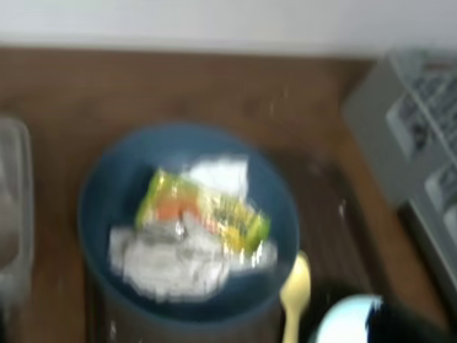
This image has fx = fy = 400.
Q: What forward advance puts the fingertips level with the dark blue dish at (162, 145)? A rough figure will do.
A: 31cm in the pointing direction.
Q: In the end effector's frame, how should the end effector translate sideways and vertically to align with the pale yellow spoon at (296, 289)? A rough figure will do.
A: It's 11cm right and 19cm down.
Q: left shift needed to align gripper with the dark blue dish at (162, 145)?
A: Yes
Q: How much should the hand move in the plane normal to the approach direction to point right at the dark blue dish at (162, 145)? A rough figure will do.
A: It's 2cm left and 7cm down in the gripper's frame.
